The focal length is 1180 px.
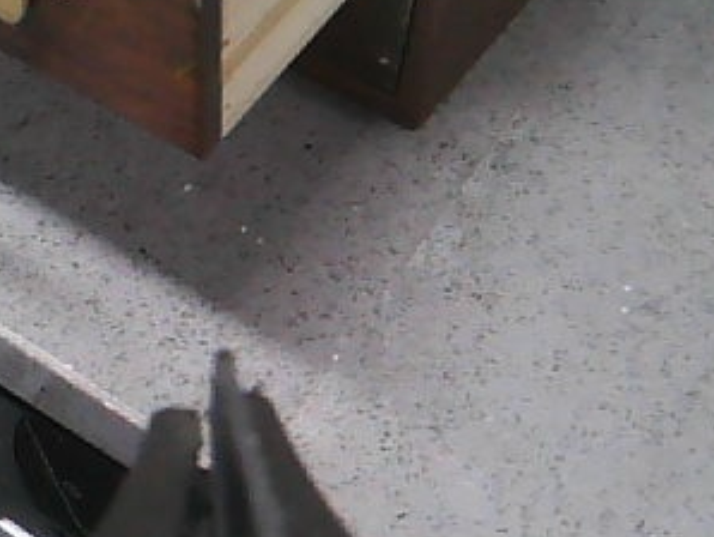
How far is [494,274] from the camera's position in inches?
17.81

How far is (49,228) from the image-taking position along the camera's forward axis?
1.443ft

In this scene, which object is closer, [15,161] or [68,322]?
[68,322]

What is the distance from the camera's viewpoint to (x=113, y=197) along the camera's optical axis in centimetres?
45.1

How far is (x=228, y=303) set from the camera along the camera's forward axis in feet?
1.41

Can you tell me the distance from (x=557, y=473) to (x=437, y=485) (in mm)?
40

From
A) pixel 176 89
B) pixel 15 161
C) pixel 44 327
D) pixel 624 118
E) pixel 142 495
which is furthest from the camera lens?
pixel 624 118

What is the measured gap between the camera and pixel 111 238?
441 mm

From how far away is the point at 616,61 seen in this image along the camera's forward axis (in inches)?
20.80

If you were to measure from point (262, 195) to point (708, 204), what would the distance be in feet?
0.57

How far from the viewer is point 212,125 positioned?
320 mm

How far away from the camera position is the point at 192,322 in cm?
42.4

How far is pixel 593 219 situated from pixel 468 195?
0.156ft

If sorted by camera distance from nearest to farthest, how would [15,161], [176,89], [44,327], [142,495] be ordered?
[142,495], [176,89], [44,327], [15,161]

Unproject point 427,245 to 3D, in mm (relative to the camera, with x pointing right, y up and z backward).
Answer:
(26, 9, -456)

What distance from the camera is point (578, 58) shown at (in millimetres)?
525

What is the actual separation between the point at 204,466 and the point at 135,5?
0.681ft

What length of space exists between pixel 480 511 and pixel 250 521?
0.32 m

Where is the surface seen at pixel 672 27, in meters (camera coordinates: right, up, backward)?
(0.139, 0.108, -0.545)

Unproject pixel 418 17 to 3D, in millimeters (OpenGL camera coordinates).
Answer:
(23, 93, -441)

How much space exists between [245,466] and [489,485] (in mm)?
313

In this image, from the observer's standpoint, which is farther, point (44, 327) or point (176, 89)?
point (44, 327)
